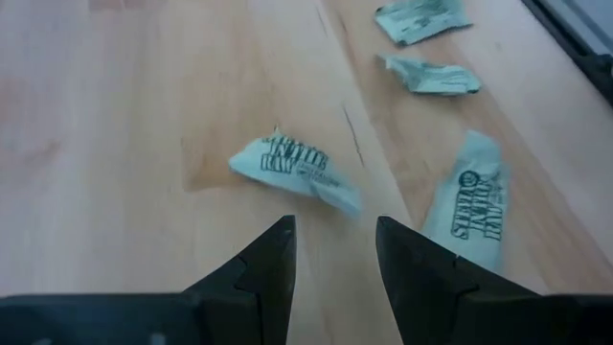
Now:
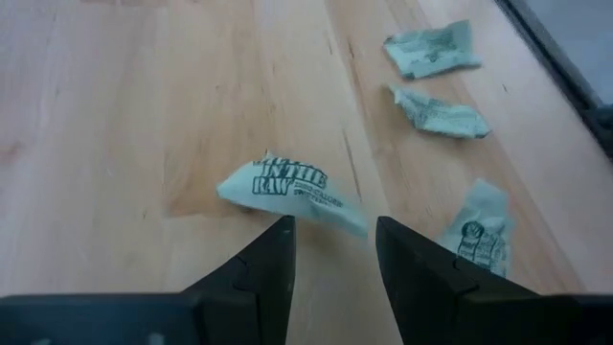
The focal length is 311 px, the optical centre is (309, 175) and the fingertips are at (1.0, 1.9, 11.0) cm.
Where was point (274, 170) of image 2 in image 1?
[280, 149]
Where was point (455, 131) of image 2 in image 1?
[448, 90]
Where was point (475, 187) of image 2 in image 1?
[469, 139]
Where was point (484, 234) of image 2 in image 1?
[480, 181]
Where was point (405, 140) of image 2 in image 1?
[401, 103]
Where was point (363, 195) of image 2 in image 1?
[364, 159]
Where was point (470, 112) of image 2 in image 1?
[463, 70]
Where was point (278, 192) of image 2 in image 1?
[283, 170]
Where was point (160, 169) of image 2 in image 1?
[178, 153]
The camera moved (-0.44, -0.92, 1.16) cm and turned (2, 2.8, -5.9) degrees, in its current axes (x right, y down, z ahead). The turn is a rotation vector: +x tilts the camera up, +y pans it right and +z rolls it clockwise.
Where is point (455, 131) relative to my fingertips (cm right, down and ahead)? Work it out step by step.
Match in image 1: (448, 90)
Lens distortion: small
With the camera's turn undone = (448, 90) rotated by (-2, -2.8, 5.9) degrees = (436, 117)
Disparity in x = 436 - 455 = -19 px
Pixels from centre = 436 - 309 = 127 px
Depth = (focal length · move right - pixels from centre · move ahead) / disparity = (311 · (-0.44) - 127 · 1.16) / (-19) = (-136.84 - 147.32) / (-19) = -284.16 / (-19) = 15.0 cm
Right of the camera = (x - centre x) · depth / focal length = (455 - 309) · 15.0 / 311 = 7.0 cm
Down from the camera = (y - centre y) · depth / focal length = (131 - 175) · 15.0 / 311 = -2.1 cm
From the fingertips = (right, down, depth) - fingertips = (7.0, -2.1, 15.0) - (1.0, 1.9, 11.0) = (6.0, -4.0, 4.0) cm
Between the fingers? no
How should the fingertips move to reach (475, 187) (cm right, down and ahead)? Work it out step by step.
Match in image 1: (469, 139)
Lens distortion: small
With the camera's turn undone = (469, 139) rotated by (-2, -2.8, 5.9) degrees = (452, 166)
Disparity in x = 452 - 475 = -23 px
Pixels from centre = 452 - 309 = 143 px
Depth = (focal length · move right - pixels from centre · move ahead) / disparity = (311 · (-0.44) - 143 · 1.16) / (-23) = (-136.84 - 165.88) / (-23) = -302.72 / (-23) = 13.2 cm
Right of the camera = (x - centre x) · depth / focal length = (475 - 309) · 13.2 / 311 = 7.0 cm
Down from the camera = (y - centre y) · depth / focal length = (187 - 175) · 13.2 / 311 = 0.5 cm
From the fingertips = (right, down, depth) - fingertips = (7.0, 0.5, 13.2) - (1.0, 1.9, 11.0) = (6.0, -1.4, 2.2) cm
Between the fingers? no
